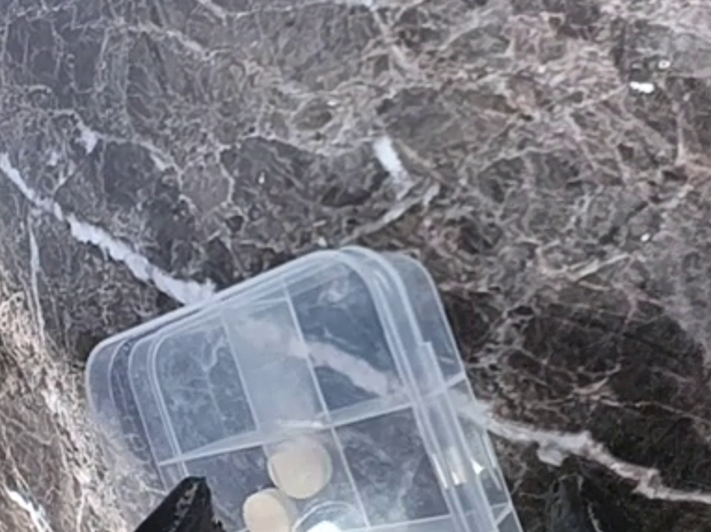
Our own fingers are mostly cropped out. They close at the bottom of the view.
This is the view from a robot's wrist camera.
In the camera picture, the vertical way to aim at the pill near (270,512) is down.
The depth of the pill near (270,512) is 13 centimetres.
